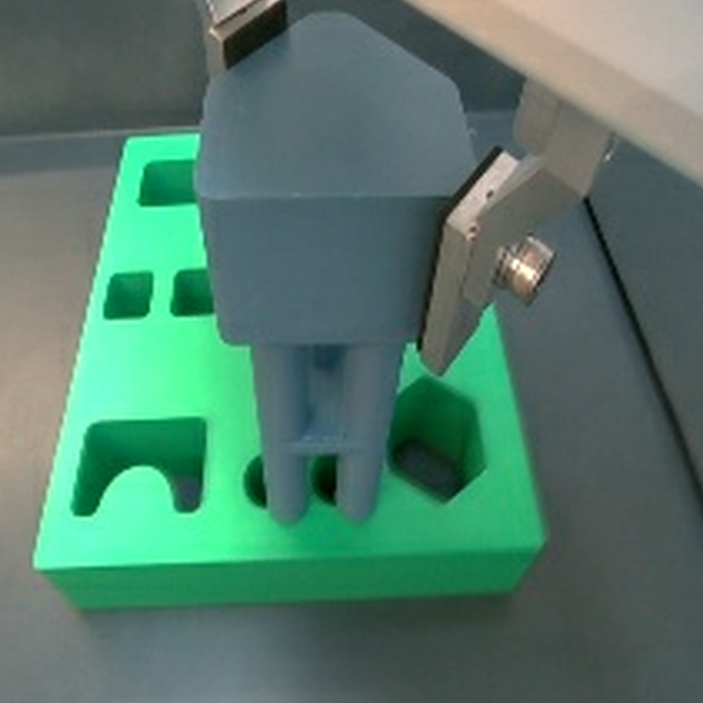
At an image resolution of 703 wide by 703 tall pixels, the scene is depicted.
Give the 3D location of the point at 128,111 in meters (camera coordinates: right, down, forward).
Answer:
(-0.191, -0.154, 0.430)

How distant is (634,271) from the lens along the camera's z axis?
36.4 cm

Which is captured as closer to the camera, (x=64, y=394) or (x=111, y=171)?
(x=64, y=394)

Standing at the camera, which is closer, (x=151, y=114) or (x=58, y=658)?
(x=58, y=658)

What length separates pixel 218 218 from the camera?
4.51 inches

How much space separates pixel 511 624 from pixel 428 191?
21.2cm

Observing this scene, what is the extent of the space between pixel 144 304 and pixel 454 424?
0.637 ft

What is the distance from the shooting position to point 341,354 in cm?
21.2

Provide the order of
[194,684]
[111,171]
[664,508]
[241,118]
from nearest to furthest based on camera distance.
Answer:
[241,118]
[194,684]
[664,508]
[111,171]

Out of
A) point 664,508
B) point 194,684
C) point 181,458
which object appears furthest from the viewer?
point 664,508

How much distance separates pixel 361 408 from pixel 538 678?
0.154 meters

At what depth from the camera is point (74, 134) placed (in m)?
0.432

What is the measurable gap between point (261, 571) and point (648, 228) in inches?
11.89

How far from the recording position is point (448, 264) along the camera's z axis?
0.114 m

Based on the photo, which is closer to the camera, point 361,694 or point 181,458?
point 361,694

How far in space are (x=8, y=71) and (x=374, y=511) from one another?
15.68 inches

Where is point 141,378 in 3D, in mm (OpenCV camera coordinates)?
(-110, 11, 266)

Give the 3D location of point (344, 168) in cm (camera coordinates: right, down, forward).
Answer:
(-0.2, -3.1, 11.6)

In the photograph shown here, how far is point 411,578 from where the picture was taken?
25.0 centimetres

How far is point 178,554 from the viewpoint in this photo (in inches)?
8.90

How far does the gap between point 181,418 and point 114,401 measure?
0.036 m

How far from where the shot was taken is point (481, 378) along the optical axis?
0.905ft

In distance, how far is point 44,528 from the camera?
22.8cm
